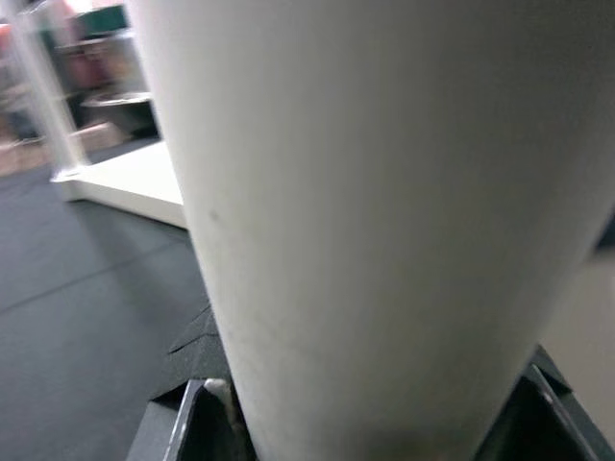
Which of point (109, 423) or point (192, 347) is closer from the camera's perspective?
point (192, 347)

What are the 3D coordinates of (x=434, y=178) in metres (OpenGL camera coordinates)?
(0.013, 0.005, -0.040)

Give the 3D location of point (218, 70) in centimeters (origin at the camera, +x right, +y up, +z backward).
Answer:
(-0.9, 1.7, -4.0)

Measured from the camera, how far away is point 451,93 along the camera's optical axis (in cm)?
3.8

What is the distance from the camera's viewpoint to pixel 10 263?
45.5 cm

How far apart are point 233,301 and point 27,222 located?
653 millimetres

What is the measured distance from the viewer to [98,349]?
312mm

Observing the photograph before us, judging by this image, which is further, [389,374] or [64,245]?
[64,245]

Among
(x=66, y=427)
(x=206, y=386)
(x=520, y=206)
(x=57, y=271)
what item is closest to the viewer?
(x=520, y=206)

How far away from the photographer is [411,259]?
0.045 metres

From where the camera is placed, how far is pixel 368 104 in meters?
0.038

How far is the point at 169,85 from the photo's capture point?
0.147 feet

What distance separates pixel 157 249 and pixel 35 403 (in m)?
0.215

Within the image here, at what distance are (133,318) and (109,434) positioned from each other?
0.120 m

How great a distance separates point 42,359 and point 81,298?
0.084 metres

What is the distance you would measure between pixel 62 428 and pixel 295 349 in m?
0.270

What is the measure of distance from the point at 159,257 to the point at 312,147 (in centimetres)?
43.6

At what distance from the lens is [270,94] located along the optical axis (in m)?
0.039

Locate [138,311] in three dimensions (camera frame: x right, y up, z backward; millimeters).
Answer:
(-156, -75, -355)

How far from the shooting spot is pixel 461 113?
38mm

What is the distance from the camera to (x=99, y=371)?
29.0 cm

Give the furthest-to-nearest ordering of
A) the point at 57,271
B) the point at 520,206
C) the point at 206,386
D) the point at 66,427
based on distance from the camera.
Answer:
1. the point at 57,271
2. the point at 66,427
3. the point at 206,386
4. the point at 520,206

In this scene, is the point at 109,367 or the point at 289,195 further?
the point at 109,367
